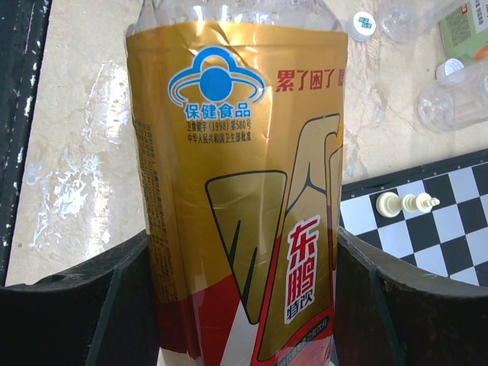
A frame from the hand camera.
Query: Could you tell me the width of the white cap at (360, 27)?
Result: Approximately 1.3 inches.
